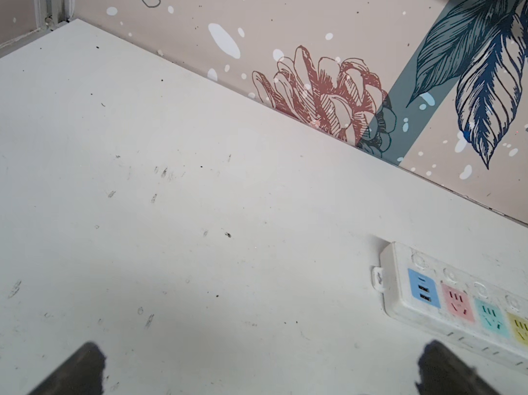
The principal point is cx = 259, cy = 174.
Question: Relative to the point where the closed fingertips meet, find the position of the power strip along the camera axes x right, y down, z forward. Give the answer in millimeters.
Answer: [238, 98, 257]

